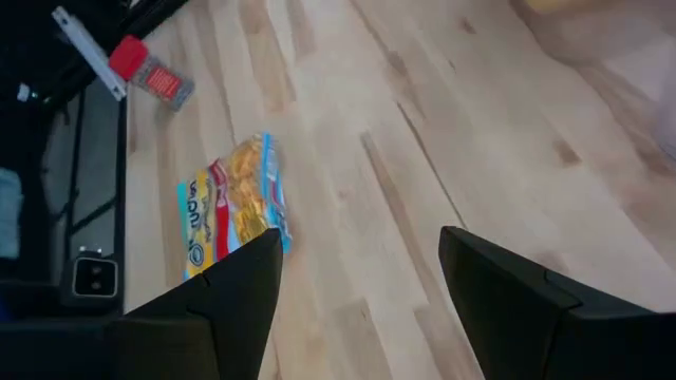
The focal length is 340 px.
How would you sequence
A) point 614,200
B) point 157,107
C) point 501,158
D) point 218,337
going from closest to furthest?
point 218,337
point 614,200
point 501,158
point 157,107

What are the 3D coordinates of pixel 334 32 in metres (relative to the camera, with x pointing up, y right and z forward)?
(0.170, -0.001, 0.375)

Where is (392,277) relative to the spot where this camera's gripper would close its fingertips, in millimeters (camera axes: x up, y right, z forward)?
(-48, 32, 147)

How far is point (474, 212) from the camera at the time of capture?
24.4cm

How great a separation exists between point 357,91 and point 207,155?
193mm

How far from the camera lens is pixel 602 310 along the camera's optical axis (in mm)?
60

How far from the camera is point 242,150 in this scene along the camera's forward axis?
321 mm

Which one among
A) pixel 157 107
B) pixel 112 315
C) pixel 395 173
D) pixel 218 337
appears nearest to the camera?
pixel 218 337

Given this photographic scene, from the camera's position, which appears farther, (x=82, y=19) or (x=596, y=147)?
(x=82, y=19)

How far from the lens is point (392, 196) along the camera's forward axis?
278 millimetres

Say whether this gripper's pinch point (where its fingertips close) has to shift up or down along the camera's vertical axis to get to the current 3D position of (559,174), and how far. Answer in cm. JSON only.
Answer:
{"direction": "up", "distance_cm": 2.7}

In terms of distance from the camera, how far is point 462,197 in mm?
252

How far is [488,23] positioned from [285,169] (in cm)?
22.2

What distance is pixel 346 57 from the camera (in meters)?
0.353

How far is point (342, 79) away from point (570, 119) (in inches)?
7.88

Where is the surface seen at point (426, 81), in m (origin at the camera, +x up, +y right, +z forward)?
(0.093, 0.079, 0.300)

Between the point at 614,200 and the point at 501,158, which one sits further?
the point at 501,158

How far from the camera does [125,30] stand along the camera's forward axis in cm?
59.2

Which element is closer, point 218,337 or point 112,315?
point 218,337

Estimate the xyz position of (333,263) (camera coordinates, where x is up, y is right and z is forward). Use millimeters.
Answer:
(-62, -2, 282)

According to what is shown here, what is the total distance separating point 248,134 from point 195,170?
81mm

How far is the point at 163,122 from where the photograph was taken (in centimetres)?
47.0

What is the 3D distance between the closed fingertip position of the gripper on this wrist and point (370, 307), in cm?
16.4

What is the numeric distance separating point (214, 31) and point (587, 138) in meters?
0.473

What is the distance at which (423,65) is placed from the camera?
1.007 ft

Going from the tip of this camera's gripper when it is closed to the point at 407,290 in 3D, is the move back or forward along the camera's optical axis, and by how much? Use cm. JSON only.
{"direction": "forward", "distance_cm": 13.9}

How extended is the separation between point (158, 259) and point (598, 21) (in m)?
0.458
